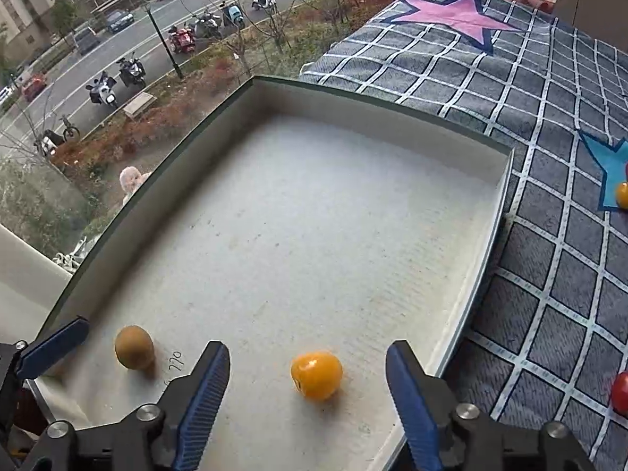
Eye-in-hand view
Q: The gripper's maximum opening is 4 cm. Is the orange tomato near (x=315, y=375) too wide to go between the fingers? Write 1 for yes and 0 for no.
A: 0
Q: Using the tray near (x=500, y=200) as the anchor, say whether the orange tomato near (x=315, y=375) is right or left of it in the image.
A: Left.
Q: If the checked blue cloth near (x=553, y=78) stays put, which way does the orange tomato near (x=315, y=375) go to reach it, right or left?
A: Right.
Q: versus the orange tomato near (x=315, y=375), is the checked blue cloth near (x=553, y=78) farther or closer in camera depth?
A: Farther.
